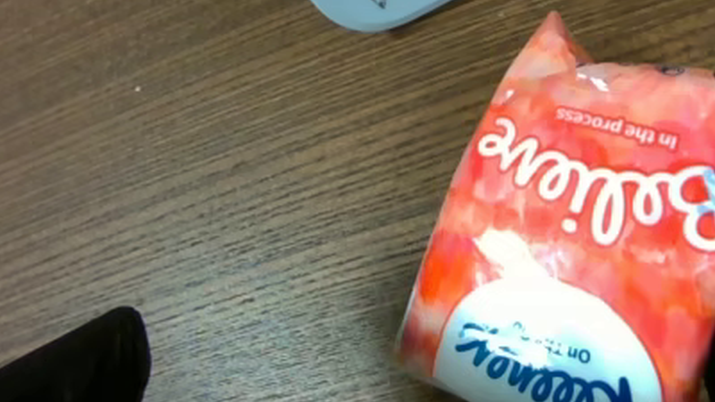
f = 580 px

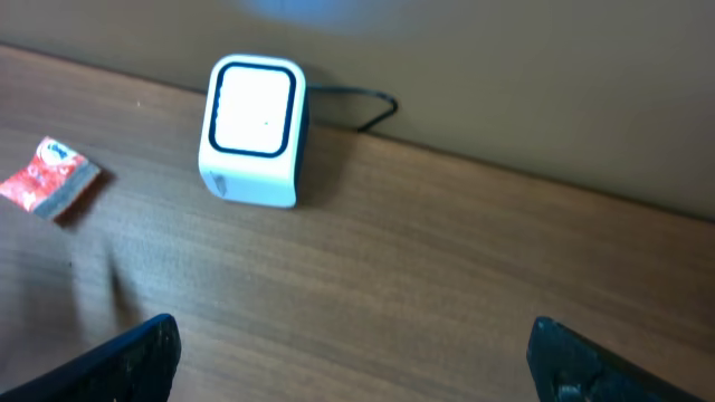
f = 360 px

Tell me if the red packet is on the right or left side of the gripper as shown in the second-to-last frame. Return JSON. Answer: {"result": "right"}
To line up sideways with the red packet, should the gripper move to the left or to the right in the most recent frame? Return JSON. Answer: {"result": "left"}
